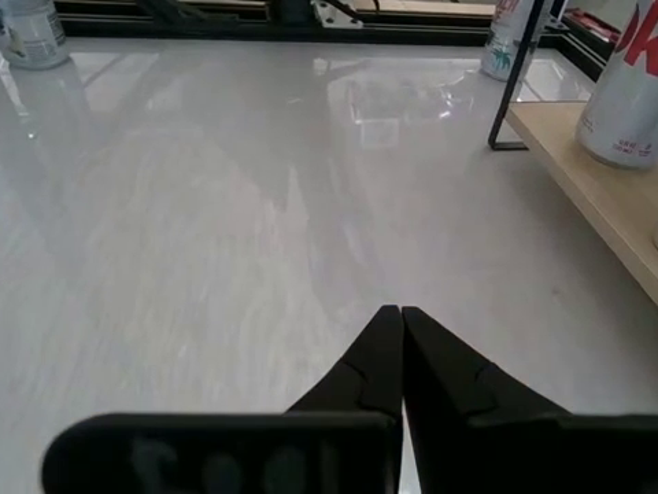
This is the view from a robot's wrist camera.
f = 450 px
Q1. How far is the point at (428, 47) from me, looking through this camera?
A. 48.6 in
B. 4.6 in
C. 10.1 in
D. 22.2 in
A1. D. 22.2 in

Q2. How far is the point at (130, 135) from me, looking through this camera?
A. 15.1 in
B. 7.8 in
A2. A. 15.1 in

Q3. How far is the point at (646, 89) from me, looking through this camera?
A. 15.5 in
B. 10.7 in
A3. B. 10.7 in

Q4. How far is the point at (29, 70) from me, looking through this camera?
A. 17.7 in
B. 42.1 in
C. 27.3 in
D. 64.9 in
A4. A. 17.7 in

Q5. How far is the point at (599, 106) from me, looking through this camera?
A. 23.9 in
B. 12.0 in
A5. B. 12.0 in

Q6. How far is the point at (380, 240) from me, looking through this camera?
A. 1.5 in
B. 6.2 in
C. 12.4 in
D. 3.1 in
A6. C. 12.4 in

